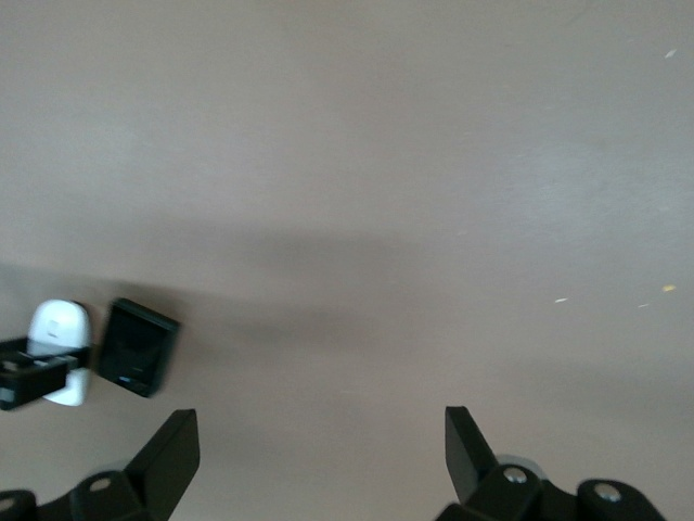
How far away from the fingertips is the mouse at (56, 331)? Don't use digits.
Thirty-nine centimetres.
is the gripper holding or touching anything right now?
no, the black fingers at the bottom are open with nothing between them.
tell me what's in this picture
it's a mostly empty greyish-beige surface with a rounded white object, a dark flat rectangular object and another black piece at the left, a few tiny specks on the right, and two black gripper fingers along the bottom edge.
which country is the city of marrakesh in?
marrakesh is in morocco.
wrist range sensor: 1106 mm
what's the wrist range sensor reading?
it's reading 1106 mm.
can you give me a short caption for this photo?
a robot gripper over a plain pale surface with a few small items off to the left.
